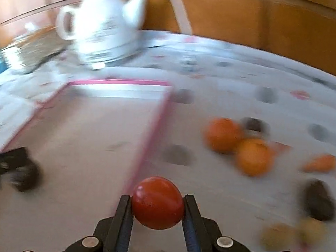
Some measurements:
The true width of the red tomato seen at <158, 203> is 0.027 m.
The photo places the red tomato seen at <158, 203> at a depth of 0.104 m.
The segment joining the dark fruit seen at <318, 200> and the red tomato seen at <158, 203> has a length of 0.160 m.
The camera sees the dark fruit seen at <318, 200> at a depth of 0.153 m.
